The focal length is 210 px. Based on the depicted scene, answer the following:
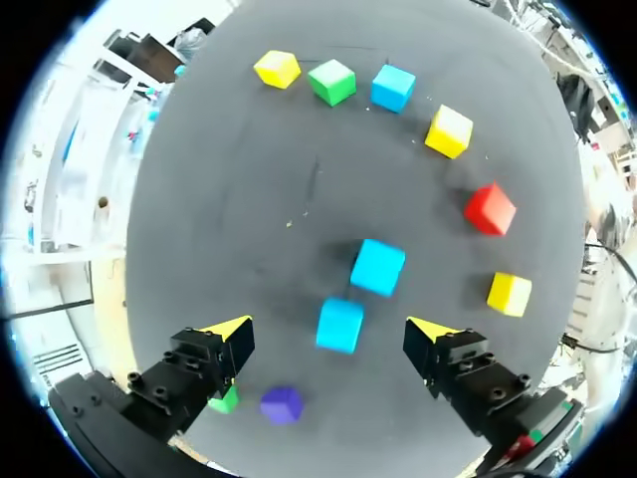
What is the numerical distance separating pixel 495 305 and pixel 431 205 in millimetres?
108

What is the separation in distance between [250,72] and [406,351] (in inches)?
12.53

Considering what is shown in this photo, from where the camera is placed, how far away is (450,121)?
124mm

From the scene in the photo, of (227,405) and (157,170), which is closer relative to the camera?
(227,405)

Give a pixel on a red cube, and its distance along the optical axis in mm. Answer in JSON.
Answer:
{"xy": [490, 208], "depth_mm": 122}

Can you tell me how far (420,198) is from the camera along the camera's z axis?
0.521 ft

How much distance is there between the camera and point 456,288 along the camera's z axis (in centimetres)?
15.5

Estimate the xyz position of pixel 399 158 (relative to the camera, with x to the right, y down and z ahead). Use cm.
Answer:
(6.1, -7.2, 16.1)

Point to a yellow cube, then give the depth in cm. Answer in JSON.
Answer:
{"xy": [278, 69], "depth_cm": 14.5}

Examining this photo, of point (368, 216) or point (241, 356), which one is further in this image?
point (368, 216)

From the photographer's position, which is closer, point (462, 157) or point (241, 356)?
point (241, 356)

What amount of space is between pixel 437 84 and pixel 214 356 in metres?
0.278

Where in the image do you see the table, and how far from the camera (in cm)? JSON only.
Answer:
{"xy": [248, 218], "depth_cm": 18.2}

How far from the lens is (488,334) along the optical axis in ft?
0.487

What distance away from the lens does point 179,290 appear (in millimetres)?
198

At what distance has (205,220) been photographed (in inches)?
7.46

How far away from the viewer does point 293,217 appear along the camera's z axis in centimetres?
17.5

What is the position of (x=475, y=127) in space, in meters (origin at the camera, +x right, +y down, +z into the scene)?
(0.147, -0.116, 0.147)

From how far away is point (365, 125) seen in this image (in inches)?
6.46

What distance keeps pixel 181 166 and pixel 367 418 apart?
0.362 meters
